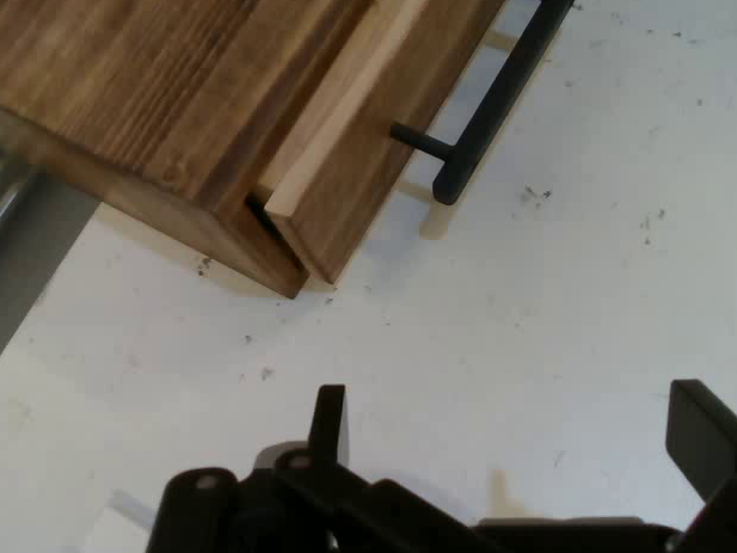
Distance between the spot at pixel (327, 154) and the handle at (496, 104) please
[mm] Roughly 114 millimetres.
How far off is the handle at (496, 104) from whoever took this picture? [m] Roughly 0.426 metres.
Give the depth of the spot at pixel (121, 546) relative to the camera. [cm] Roughly 44.4 centimetres.
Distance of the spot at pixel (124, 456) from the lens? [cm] Roughly 46.5 centimetres.
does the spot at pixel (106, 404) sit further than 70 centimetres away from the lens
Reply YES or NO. NO.
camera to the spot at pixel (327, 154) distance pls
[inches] Roughly 14.9 inches.
